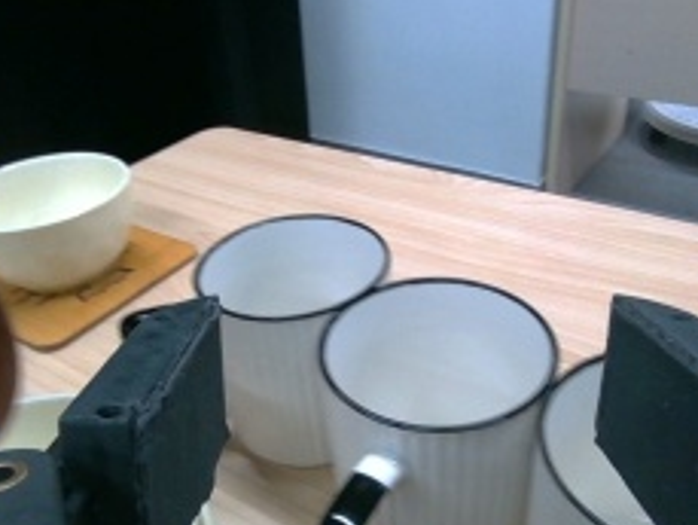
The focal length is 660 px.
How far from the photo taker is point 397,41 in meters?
1.721

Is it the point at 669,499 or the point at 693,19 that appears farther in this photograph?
the point at 693,19

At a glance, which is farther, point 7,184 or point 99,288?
point 7,184

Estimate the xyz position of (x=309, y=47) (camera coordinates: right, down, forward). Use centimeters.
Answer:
(-10.9, -59.7, 188.2)

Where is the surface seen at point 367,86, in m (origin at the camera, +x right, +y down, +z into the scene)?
(0.051, -0.478, 1.841)

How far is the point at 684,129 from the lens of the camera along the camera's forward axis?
6.057 ft

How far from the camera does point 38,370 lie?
0.400 meters

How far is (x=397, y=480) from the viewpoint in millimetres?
212

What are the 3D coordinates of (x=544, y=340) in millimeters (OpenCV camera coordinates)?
(72, 29, 241)

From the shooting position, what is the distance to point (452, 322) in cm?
27.7

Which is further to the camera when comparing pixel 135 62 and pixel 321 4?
pixel 321 4

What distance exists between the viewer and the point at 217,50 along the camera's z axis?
1.614 m

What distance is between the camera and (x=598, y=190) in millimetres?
1781

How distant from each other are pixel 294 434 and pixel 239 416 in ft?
0.100

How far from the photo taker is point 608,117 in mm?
1901

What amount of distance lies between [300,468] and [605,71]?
1410 millimetres

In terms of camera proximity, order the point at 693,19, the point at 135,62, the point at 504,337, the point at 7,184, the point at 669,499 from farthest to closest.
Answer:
the point at 135,62, the point at 693,19, the point at 7,184, the point at 504,337, the point at 669,499

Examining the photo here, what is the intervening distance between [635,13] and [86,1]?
44.98 inches

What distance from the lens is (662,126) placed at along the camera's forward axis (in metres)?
1.901

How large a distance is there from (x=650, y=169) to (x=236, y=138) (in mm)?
1504

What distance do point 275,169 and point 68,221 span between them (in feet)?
0.791

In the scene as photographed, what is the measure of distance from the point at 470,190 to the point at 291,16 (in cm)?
115.4

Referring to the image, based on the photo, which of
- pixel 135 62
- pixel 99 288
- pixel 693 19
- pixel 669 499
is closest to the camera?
pixel 669 499
